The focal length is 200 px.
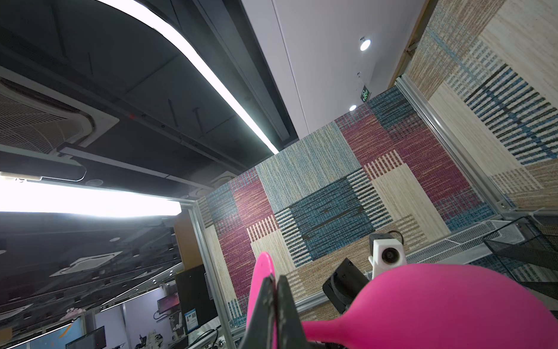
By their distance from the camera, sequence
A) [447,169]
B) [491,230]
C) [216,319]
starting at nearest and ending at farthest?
[491,230], [447,169], [216,319]

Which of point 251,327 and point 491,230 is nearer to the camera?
point 251,327

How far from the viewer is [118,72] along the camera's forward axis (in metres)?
2.12

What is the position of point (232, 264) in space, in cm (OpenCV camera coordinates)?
(-19.5, 35.2, 83.8)

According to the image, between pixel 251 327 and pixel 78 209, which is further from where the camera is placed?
pixel 78 209

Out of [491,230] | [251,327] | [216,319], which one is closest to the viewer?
[251,327]

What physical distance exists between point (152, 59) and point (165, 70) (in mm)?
171

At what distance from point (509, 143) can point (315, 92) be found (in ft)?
7.52

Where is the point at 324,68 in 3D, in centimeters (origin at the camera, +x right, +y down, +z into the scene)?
(51.4, -114.2, 230.8)

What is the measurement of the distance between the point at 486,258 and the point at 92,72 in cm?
316.1

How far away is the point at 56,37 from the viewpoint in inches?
64.15

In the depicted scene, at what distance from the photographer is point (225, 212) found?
0.89m

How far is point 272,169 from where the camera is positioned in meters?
0.87

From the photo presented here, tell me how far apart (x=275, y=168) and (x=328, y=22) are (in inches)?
64.85

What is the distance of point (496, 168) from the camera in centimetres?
61.9

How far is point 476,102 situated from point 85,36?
2755mm

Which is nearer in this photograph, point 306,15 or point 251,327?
point 251,327

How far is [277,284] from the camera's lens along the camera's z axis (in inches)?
3.33

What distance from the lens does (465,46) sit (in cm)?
51.5

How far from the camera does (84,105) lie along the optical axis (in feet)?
5.01

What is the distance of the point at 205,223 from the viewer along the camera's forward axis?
90.0 cm

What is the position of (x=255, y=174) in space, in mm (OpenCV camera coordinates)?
(-107, 2, 881)

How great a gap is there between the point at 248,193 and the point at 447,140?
76.8cm
